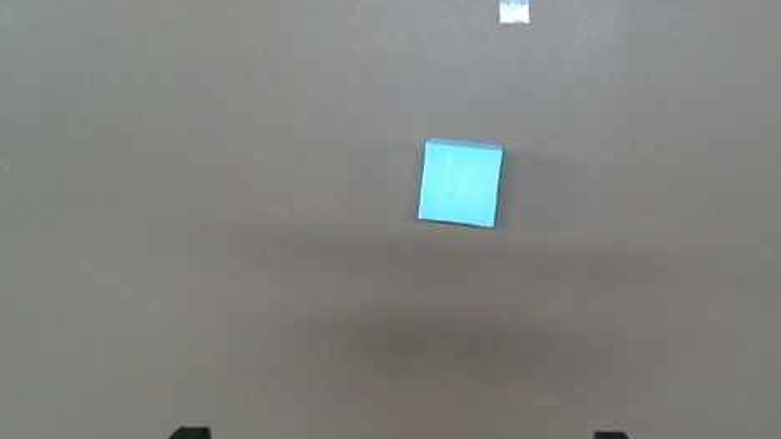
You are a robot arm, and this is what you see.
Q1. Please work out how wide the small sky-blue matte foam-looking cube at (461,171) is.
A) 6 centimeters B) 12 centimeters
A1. A)

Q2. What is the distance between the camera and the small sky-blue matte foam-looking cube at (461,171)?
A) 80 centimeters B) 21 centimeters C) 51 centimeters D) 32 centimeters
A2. C)

